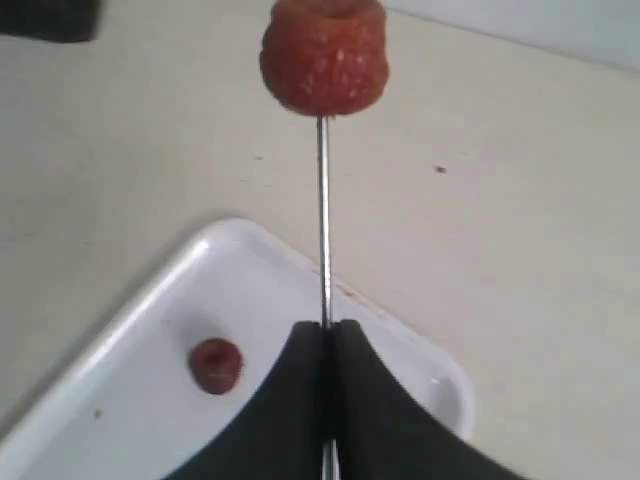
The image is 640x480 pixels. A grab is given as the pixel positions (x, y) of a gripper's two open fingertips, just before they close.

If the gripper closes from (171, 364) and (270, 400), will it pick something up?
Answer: Yes

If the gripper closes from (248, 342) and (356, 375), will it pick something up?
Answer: No

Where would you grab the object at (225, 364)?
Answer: [[196, 413], [249, 330]]

